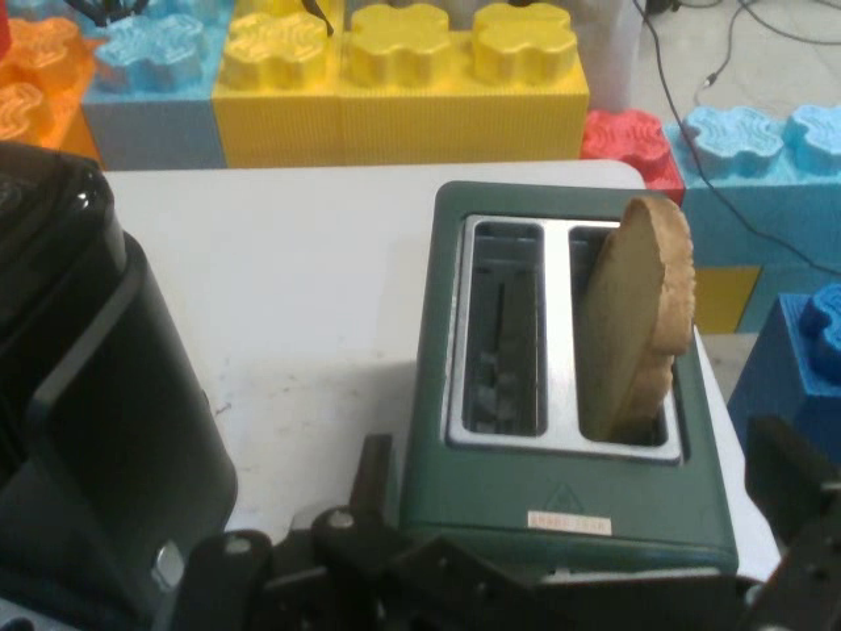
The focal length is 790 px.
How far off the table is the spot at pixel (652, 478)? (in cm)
It's 15.8 cm up.
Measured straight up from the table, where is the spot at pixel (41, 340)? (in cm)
It's 20.0 cm up.
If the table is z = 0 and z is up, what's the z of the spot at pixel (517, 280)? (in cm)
Its height is 11.9 cm.
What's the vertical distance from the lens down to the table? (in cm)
The camera is at 42.4 cm.
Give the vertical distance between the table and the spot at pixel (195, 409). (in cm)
Its height is 9.3 cm.
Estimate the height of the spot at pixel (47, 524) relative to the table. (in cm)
It's 11.0 cm up.
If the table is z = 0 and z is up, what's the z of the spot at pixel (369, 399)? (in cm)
Its height is 0.0 cm.
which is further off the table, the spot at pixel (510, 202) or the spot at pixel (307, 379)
The spot at pixel (510, 202) is higher.
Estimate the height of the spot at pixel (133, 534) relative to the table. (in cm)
It's 8.6 cm up.
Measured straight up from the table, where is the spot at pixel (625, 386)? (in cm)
Its height is 16.2 cm.
